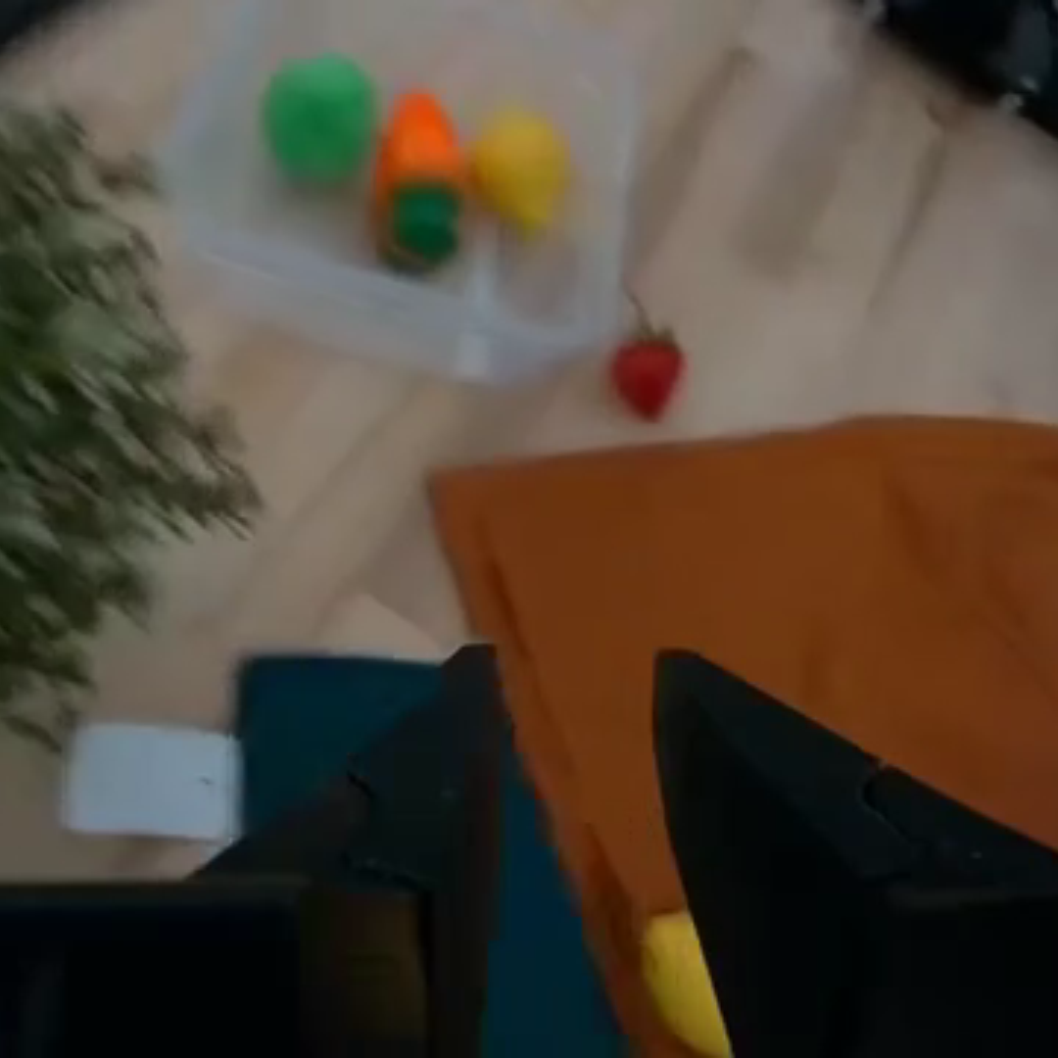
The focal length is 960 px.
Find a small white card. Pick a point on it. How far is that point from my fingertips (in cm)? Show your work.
Where the fingertips would meet: pixel (582, 704), depth ~ 11.0 cm
Small white card: pixel (151, 780), depth ~ 30.7 cm
Forward = object depth - fingertip depth = 30.7 - 11.0 = 19.7 cm
Right of the fingertips ~ -12.1 cm
Down from the fingertips ~ 5.9 cm
Total distance = sqrt(forward**2 + right**2 + down**2) = sqrt(19.7**2 + (-12.1)**2 + 5.9**2) = 23.9 cm
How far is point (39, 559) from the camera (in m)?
0.194
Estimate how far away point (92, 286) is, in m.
0.194
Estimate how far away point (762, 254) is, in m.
0.496
